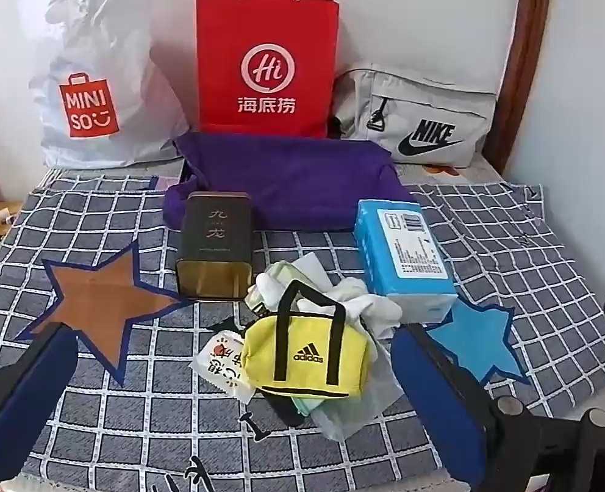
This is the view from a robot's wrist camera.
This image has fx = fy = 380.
1. Estimate the true distance between the folded purple garment seen at (x=291, y=185) and the red paper bag seen at (x=266, y=63). In cm, please.
20.2
2. Estimate the true distance between the blue tissue pack seen at (x=404, y=259) and the dark tin seen at (x=214, y=246). In cm, please.
20.7
3. Estimate the true distance between the Miniso plastic bag seen at (x=96, y=82) and the point at (x=105, y=32). In cm, please.
7.4
4. Estimate the true distance between the grey Nike bag seen at (x=419, y=124) and the point at (x=372, y=285). In cm, please.
37.1
5. Estimate the true distance between the point at (x=243, y=370) and the point at (x=141, y=293). In cm, please.
14.9
6. Estimate the true distance between the point at (x=171, y=434) and the point at (x=83, y=155). In cm, please.
46.0
7. Camera-to-dark tin seen at (x=214, y=246) range? In cm, please.
37.6
8. What's the depth to the Miniso plastic bag seen at (x=96, y=82)? In cm, please.
42.4
